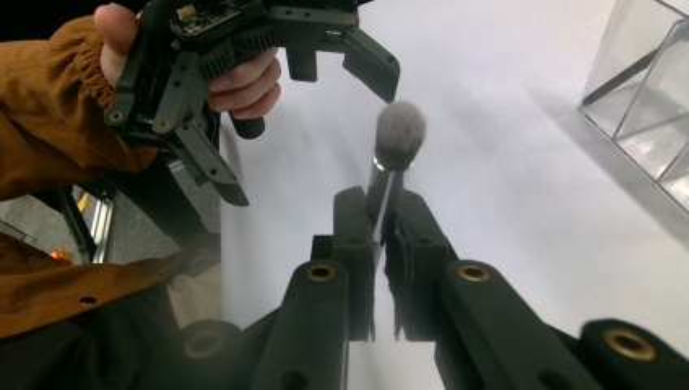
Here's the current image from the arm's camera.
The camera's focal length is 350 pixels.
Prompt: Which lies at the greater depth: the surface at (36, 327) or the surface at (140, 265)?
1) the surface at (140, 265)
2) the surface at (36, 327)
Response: 1

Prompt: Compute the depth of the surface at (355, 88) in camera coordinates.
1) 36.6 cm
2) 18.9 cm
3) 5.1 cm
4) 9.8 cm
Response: 1

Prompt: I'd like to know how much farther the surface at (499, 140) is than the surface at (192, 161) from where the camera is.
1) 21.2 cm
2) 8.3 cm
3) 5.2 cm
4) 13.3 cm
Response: 4

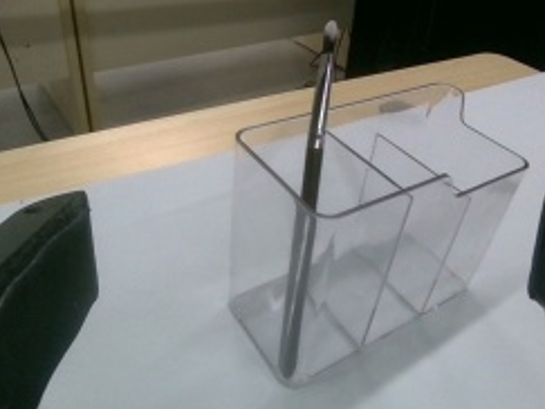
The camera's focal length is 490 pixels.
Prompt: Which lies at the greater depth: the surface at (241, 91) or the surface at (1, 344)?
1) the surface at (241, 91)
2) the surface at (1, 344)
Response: 1

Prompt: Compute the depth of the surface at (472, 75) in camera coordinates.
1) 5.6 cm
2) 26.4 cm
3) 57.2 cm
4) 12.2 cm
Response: 3

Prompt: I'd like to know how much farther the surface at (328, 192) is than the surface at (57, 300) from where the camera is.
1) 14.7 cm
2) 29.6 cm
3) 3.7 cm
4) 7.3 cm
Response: 1

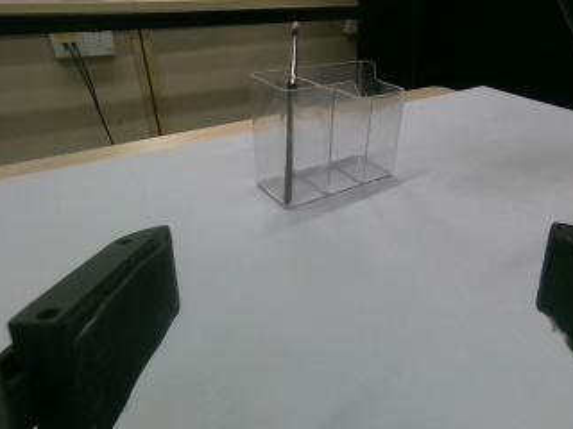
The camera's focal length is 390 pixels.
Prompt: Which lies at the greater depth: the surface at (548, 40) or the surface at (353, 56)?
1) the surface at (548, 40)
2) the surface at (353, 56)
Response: 2

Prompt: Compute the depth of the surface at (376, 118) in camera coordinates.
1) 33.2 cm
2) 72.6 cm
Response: 1

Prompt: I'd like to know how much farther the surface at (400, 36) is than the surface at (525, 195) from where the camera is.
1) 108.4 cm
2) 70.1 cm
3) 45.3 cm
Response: 1

